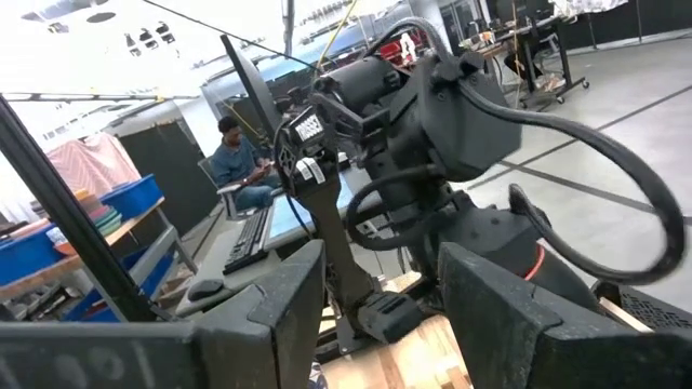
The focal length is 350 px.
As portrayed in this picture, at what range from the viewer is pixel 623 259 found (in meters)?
1.768

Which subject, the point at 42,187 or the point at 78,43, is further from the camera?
the point at 78,43

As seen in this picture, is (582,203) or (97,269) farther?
(582,203)

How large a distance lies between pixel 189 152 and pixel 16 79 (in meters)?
1.996

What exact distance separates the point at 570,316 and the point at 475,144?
6.58 inches

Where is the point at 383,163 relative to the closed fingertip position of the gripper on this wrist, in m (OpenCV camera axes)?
(0.019, -0.047, 0.185)

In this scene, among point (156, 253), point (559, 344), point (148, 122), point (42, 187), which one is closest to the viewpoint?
point (559, 344)

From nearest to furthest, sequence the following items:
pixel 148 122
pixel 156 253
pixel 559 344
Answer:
pixel 559 344 < pixel 156 253 < pixel 148 122

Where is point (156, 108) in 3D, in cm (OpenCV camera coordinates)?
(-263.2, -122.2, 475.0)

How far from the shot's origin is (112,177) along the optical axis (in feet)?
11.587

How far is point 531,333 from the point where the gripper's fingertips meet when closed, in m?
0.054

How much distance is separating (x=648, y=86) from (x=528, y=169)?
1.956m

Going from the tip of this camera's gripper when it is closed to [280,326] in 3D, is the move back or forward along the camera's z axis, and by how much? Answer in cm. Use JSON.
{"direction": "back", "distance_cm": 4.9}

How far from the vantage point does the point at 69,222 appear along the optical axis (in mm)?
563

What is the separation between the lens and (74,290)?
12.019 ft

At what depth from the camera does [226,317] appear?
0.061 m

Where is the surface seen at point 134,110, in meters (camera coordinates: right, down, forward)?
(-2.876, -1.171, 4.659)

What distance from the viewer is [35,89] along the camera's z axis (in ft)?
13.579

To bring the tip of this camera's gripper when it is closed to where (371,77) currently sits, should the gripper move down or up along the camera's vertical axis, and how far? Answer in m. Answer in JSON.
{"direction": "up", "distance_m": 0.115}

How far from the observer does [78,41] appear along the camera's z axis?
4.189 m

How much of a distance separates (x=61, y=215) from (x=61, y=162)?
11.426 feet

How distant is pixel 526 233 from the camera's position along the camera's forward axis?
238 millimetres

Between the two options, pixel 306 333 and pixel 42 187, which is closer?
pixel 306 333

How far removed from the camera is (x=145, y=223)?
3.151 m

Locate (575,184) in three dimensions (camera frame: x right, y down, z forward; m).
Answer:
(1.702, -0.101, 2.589)

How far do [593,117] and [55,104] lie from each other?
6.218m

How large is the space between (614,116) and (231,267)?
388.2cm
